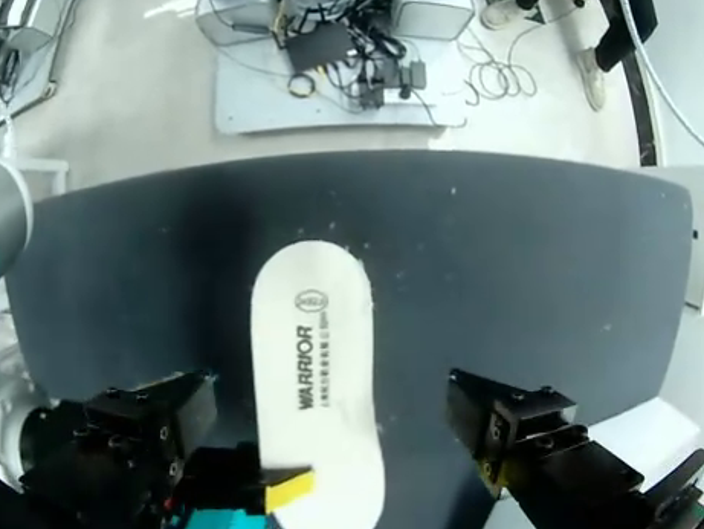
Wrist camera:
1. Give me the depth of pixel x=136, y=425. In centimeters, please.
I'd estimate 5.6 cm.
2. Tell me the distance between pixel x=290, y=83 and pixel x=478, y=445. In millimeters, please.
Close to 1019 mm.
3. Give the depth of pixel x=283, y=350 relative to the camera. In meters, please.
It's 0.166 m away.
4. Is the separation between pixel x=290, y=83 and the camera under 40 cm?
No
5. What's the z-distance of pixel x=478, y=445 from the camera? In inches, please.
Depth: 3.1 in.
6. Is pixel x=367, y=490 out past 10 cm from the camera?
Yes
